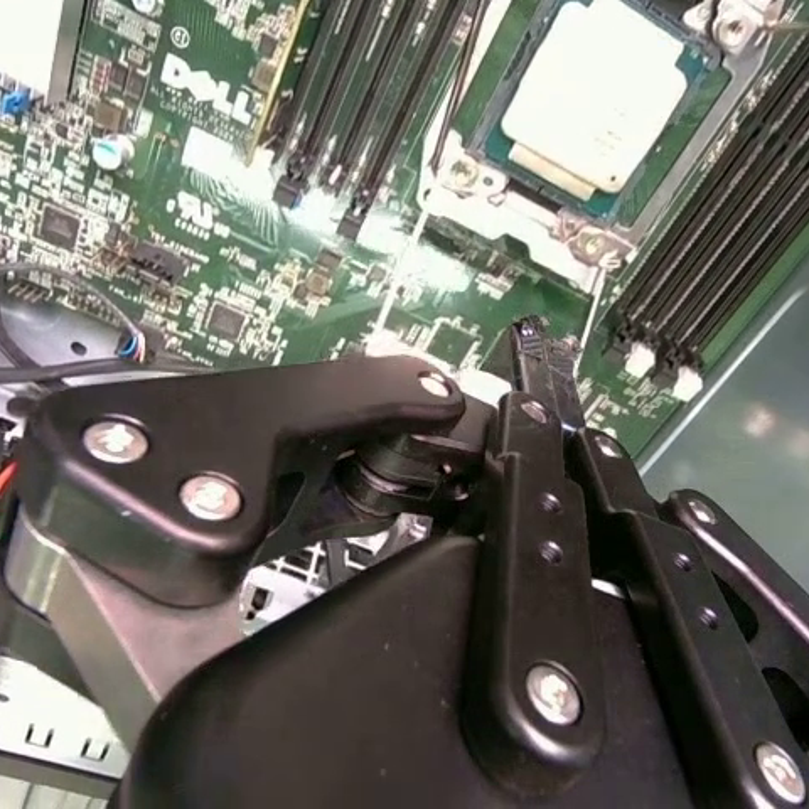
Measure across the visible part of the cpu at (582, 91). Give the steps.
Physical size ≈ 4.3 cm
Opposite edges: (531, 62), (660, 136)
Size in the image = √((660 - 531)² + (136 - 62)²) = 149 px
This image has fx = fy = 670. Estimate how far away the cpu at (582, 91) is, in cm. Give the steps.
Depth = focal length × physical size / size in the image = 670 × 4.3 / 149 = 19.3 cm
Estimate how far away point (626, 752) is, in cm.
7.0
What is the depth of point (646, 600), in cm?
9.1
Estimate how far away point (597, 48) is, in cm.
18.2
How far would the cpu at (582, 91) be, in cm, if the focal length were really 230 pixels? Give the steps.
Depth = focal length × physical size / size in the image = 230 × 4.3 / 149 = 6.6 cm
